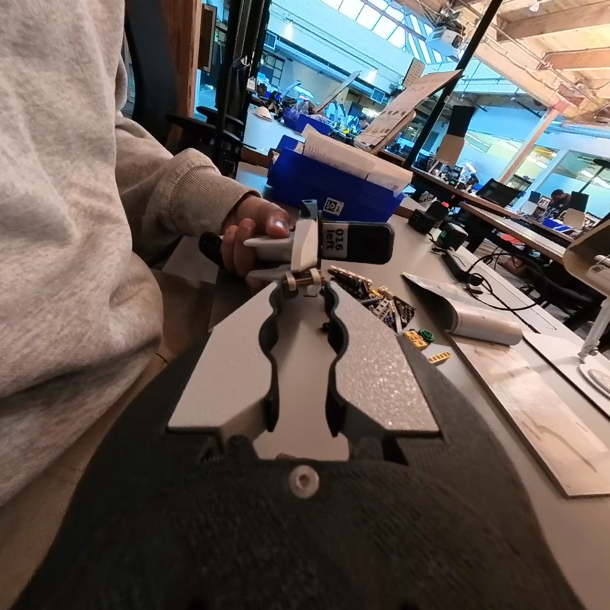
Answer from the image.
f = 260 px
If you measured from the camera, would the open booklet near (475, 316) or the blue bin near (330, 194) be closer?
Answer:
the open booklet
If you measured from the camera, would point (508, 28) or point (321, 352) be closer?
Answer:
point (321, 352)
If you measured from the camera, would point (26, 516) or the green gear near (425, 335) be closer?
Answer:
point (26, 516)
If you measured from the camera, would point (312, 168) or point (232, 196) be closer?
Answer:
point (232, 196)
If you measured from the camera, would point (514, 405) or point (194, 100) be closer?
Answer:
point (514, 405)
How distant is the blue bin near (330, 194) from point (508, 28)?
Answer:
297.0 inches
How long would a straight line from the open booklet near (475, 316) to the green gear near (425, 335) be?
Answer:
3.7 inches
